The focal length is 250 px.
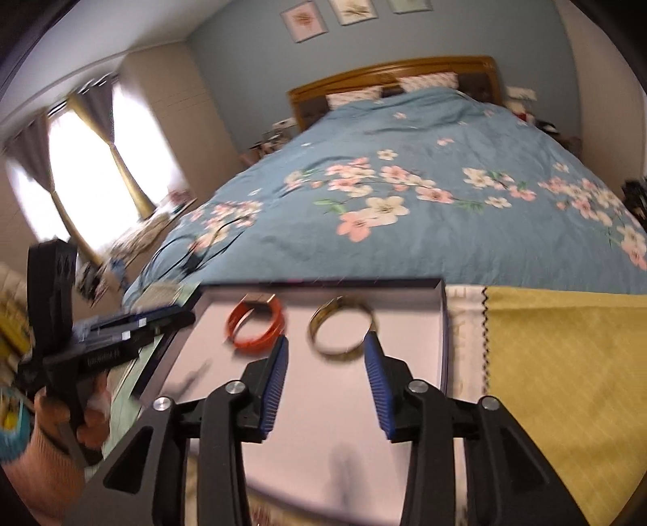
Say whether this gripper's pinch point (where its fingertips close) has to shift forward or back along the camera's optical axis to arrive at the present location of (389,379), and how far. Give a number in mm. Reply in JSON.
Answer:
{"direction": "back", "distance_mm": 47}

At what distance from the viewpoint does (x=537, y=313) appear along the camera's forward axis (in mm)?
151

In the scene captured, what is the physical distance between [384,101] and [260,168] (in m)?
1.06

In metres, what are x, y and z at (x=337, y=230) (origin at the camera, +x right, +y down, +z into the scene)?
(0.023, -0.092, 0.452)

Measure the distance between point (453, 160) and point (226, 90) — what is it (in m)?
2.63

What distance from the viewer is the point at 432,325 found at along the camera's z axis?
0.20 m

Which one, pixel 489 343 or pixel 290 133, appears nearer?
pixel 489 343

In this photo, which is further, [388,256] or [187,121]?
[187,121]

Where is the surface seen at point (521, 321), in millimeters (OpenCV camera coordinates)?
(163, 35, 157)

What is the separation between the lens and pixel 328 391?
184 mm

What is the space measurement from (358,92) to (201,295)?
1.96 meters

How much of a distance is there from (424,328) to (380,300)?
0.05 meters

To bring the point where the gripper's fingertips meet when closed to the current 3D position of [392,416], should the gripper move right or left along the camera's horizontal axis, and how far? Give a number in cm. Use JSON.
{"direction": "right", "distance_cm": 2.0}

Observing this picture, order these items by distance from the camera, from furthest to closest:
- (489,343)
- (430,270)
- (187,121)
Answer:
(187,121), (430,270), (489,343)

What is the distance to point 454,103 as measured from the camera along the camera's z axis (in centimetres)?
110.1

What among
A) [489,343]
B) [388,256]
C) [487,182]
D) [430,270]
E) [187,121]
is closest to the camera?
[489,343]

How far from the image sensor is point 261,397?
0.07 metres

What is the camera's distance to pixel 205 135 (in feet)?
6.99

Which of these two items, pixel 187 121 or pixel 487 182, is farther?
pixel 187 121

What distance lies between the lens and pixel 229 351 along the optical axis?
248 millimetres

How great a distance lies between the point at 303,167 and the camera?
0.82 m

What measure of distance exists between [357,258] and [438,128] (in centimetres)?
101.7

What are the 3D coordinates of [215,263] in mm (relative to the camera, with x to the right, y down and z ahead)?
(-267, -40, 563)

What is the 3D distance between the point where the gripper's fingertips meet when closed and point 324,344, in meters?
0.09

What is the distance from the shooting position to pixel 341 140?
932mm

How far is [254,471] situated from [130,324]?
0.485ft

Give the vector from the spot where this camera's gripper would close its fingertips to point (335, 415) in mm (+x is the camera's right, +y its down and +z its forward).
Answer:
(6, 65, 39)
